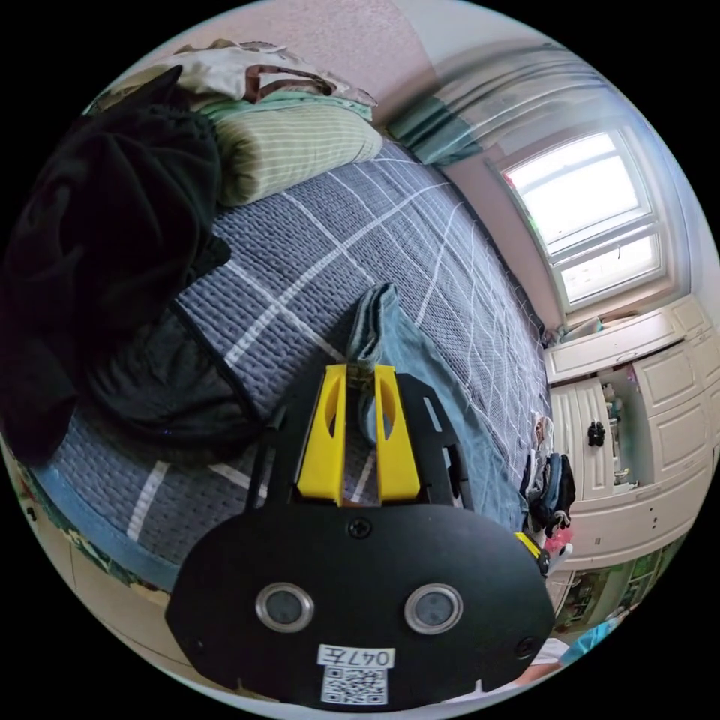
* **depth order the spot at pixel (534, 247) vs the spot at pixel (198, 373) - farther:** the spot at pixel (534, 247)
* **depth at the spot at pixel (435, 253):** 49.5 cm
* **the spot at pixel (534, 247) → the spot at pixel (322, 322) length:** 172.7 cm
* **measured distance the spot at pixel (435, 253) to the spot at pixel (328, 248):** 36.2 cm
